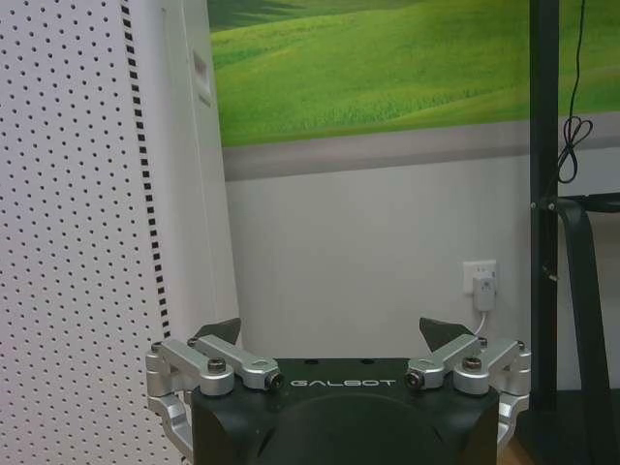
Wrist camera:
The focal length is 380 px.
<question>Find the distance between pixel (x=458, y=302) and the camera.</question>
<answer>Approximately 98.7 centimetres.</answer>
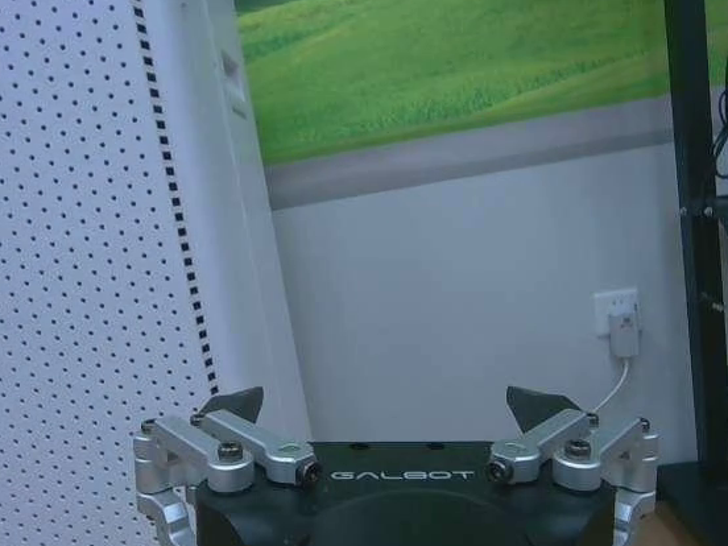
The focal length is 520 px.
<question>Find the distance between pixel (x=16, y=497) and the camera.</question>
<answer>Approximately 51.0 centimetres.</answer>
